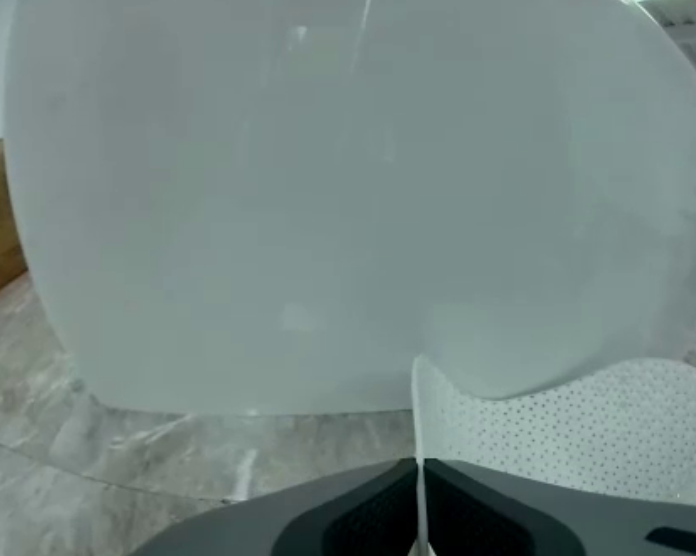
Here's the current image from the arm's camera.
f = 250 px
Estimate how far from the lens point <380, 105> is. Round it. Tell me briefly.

I'd say 18 cm.

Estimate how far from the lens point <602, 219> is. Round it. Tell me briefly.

I'd say 20 cm.

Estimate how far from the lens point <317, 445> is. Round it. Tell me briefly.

I'd say 28 cm.

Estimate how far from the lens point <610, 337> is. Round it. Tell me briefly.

I'd say 27 cm.

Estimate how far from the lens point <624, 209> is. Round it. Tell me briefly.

I'd say 19 cm.

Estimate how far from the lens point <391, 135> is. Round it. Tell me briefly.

I'd say 19 cm.

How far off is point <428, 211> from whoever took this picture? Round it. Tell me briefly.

It's 21 cm away.

